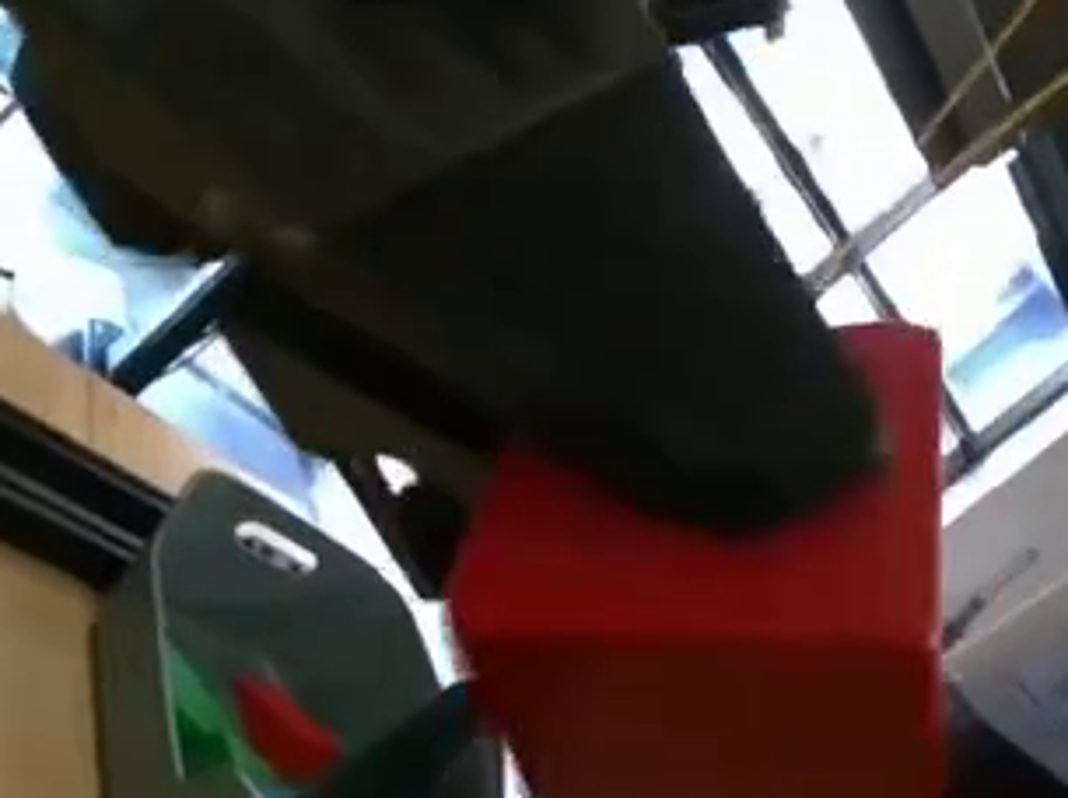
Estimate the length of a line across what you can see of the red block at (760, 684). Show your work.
Actual span: about 3.6 cm
Edges: (471, 688), (941, 683)
Apparent span = sqrt((941 - 471)^2 + (688 - 683)^2) = 470 px
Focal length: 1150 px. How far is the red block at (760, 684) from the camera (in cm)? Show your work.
Distance = focal length * actual span / apparent span = 1150 * 3.6 / 470 = 8.8 cm
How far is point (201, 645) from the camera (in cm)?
54.4
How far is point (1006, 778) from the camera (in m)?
0.090
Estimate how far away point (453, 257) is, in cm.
8.1
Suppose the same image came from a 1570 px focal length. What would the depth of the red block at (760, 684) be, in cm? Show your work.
Distance = focal length * actual span / apparent span = 1570 * 3.6 / 470 = 12.0 cm
